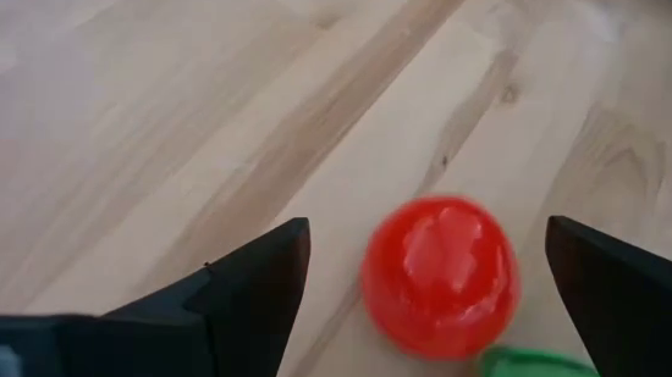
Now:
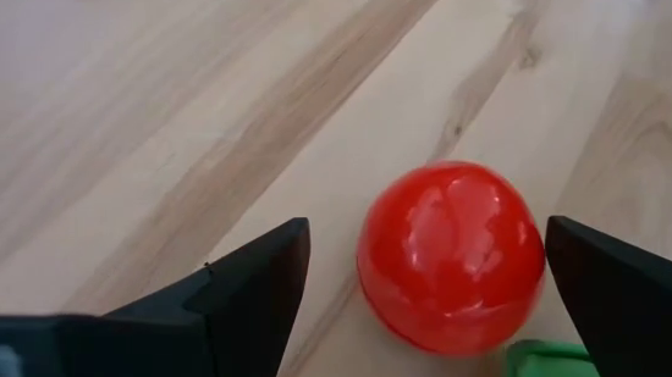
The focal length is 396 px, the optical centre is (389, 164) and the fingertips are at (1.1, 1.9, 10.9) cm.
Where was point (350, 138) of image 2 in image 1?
[350, 168]
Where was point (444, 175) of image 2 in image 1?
[434, 206]
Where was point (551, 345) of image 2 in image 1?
[520, 351]
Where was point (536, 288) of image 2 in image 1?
[512, 303]
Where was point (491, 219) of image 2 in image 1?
[474, 244]
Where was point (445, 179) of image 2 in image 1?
[435, 210]
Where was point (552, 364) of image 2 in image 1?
[520, 367]
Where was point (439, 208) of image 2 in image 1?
[431, 233]
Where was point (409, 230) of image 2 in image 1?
[405, 252]
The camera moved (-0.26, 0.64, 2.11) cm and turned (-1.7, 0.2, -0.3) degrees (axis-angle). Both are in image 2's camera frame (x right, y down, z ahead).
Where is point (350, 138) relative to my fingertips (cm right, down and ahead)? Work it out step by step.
Match in image 1: (350, 168)
Lens distortion: small
Without the rotation = (350, 168) rotated by (1.7, -0.2, 0.3) degrees = (349, 156)
Shift in y = 156 − 138 = 18 px
Pixels from centre = 156 − 164 = -8 px
Depth = (focal length × move down − pixels from centre × move ahead) ÷ shift = (396 × 0.64 − (-8) × 2.11) ÷ 18 = (253.44 − (-16.88)) ÷ 18 = 270.32 ÷ 18 = 15.0 cm
Right of the camera = (x − centre x) × depth ÷ focal length = (350 − 389) × 15.0 ÷ 396 = -1.5 cm
Down from the camera = (y − centre y) × depth ÷ focal length = (138 − 164) × 15.0 ÷ 396 = -1.0 cm
Offset = (right, down, depth) − fingertips = (-1.5, -1.0, 15.0) − (1.1, 1.9, 10.9) = (-2.6, -2.9, 4.1) cm
Would the fingertips close on that exact spot? no
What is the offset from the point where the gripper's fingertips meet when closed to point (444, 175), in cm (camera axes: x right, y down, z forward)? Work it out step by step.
Match in image 1: (434, 206)
Lens distortion: small
Without the rotation = (434, 206) rotated by (1.7, -0.2, 0.3) degrees = (432, 194)
Shift in y = 194 − 175 = 19 px
Pixels from centre = 194 − 164 = 30 px
Depth = (focal length × move down − pixels from centre × move ahead) ÷ shift = (396 × 0.64 − 30 × 2.11) ÷ 19 = (253.44 − 63.3) ÷ 19 = 190.14 ÷ 19 = 10.0 cm
Right of the camera = (x − centre x) × depth ÷ focal length = (444 − 389) × 10.0 ÷ 396 = 1.4 cm
Down from the camera = (y − centre y) × depth ÷ focal length = (175 − 164) × 10.0 ÷ 396 = 0.3 cm
Offset = (right, down, depth) − fingertips = (1.4, 0.3, 10.0) − (1.1, 1.9, 10.9) = (0.3, -1.6, -0.9) cm
Would the fingertips close on that exact spot? no
